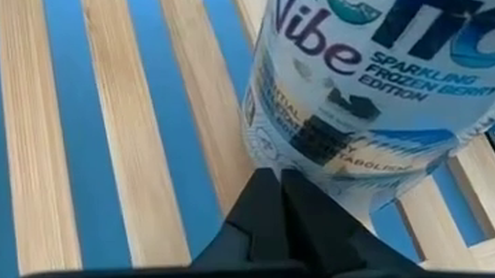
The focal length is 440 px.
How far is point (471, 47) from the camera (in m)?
0.062
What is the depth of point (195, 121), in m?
0.140
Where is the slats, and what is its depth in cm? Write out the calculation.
Location: (33, 70)
Edge pixels: (0, 70), (50, 64)
Size in the image = √((50 − 0)² + (70 − 64)²) = 50 px
Physical size ≈ 1.5 cm
Distance = focal length × physical size ÷ size in the image = 440 × 1.5 ÷ 50 = 13.2 cm
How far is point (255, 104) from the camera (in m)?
0.113
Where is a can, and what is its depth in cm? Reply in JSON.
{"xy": [416, 29], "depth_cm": 6.2}
